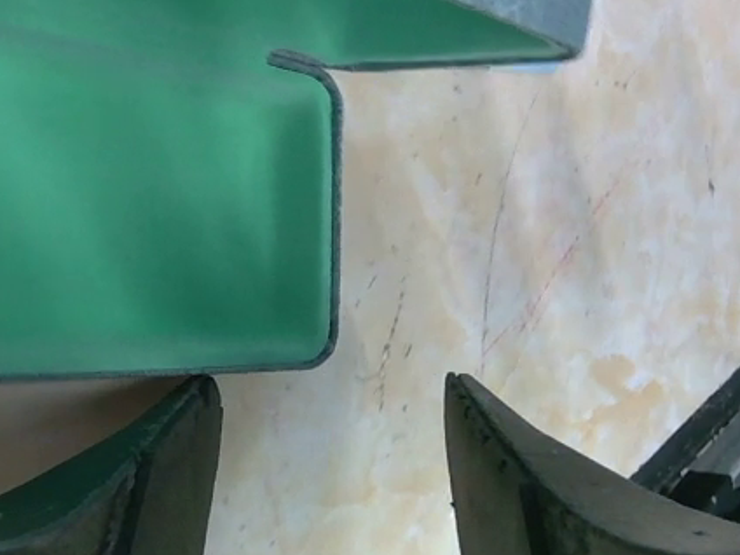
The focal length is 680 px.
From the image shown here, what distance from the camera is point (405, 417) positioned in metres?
0.189

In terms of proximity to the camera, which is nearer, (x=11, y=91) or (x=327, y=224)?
(x=11, y=91)

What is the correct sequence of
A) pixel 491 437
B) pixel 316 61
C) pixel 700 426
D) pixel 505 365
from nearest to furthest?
pixel 491 437 < pixel 316 61 < pixel 505 365 < pixel 700 426

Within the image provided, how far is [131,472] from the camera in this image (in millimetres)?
90

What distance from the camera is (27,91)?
12.4cm

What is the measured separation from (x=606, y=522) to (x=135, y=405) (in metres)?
0.101

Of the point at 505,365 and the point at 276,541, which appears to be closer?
the point at 276,541

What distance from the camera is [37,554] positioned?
0.058 m

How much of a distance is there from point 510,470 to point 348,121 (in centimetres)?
11.0

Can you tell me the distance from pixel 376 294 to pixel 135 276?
0.223ft

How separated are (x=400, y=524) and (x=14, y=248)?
12.3 centimetres

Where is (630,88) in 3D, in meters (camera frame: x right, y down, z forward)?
(0.098, -0.071, 0.265)

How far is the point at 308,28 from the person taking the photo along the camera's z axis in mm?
137

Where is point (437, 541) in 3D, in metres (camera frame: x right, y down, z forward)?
(0.019, 0.077, 0.197)

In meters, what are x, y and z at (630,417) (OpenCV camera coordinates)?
(0.099, 0.054, 0.263)

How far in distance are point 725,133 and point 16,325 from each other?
30.3 centimetres

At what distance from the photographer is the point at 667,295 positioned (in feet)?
0.922

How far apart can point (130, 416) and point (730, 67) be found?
30.4cm

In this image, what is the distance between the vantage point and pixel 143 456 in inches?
3.75

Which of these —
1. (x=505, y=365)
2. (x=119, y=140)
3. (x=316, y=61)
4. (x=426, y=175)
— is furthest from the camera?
(x=505, y=365)

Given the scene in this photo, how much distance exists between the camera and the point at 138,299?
137 millimetres

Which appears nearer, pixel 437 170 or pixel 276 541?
pixel 276 541

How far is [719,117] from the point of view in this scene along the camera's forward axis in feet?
1.020
